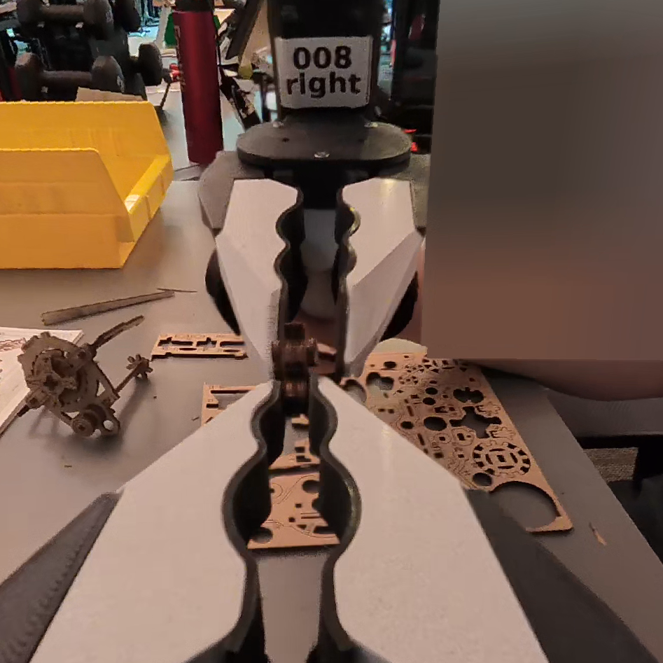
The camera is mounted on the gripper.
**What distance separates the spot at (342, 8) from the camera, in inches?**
about 9.5 in

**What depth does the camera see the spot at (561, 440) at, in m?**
about 0.327 m

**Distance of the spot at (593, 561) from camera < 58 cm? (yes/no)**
yes

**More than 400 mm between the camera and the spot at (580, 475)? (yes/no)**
no

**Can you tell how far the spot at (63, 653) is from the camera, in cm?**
about 6.1 cm

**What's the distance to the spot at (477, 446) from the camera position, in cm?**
about 31.4 cm

